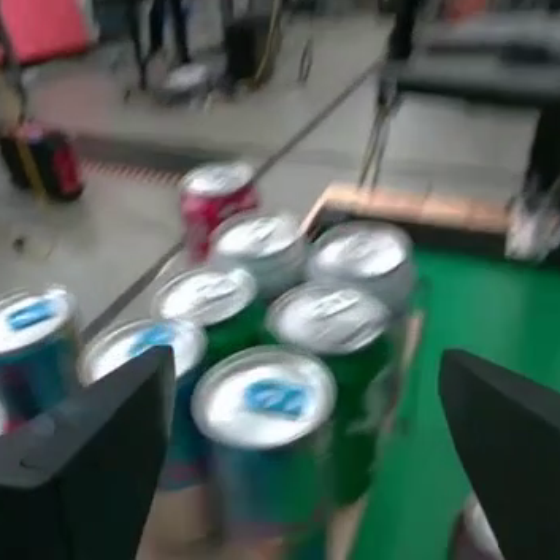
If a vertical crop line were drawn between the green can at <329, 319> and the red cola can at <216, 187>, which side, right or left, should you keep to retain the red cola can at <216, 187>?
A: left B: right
A
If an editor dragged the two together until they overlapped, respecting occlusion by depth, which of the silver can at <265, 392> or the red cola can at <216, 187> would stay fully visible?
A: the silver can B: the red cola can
A
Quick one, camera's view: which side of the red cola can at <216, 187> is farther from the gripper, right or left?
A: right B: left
B
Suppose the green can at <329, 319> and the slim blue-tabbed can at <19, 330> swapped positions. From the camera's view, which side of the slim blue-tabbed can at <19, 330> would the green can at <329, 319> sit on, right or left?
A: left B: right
A
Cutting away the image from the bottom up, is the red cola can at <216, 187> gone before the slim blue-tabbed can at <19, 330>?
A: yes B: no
B
